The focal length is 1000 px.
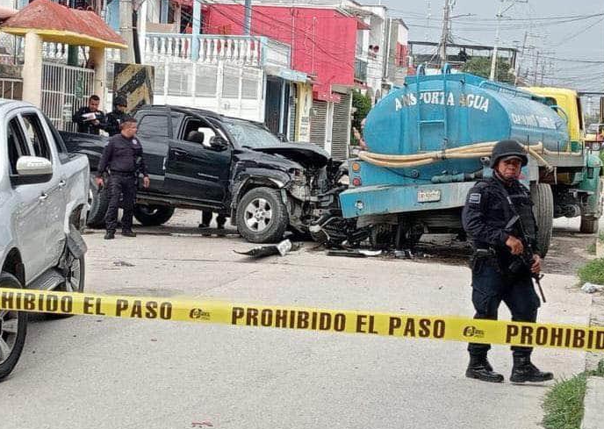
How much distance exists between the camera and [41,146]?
834 centimetres

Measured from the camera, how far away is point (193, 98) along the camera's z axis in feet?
103

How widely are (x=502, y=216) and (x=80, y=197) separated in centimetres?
402

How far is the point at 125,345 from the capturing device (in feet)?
26.1

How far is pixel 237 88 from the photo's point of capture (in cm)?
3178

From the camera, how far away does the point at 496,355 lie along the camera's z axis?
26.9ft

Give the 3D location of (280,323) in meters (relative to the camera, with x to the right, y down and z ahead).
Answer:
(-0.11, 0.56, 5.14)

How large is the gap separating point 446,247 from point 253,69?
56.5 ft

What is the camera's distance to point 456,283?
39.6 feet

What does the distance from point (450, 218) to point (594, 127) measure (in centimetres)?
2519

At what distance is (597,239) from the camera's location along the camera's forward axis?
17.6 m

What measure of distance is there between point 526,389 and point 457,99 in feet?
22.1

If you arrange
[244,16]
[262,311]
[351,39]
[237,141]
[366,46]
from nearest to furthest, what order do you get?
[262,311] < [237,141] < [244,16] < [351,39] < [366,46]

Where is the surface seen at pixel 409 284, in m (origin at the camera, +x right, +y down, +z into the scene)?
(1.26, 0.82, 11.74)

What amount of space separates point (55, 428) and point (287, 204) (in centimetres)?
903

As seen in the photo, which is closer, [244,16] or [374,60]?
[244,16]

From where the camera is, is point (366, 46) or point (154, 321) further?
point (366, 46)

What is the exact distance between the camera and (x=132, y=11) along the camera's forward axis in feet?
69.4

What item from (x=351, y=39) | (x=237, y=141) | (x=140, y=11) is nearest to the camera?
(x=237, y=141)

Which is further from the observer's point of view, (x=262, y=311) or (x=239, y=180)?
(x=239, y=180)

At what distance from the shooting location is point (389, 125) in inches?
538

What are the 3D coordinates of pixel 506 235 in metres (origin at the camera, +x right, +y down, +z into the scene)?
(1.39, 0.14, 6.81)

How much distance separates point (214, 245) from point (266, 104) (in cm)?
2273
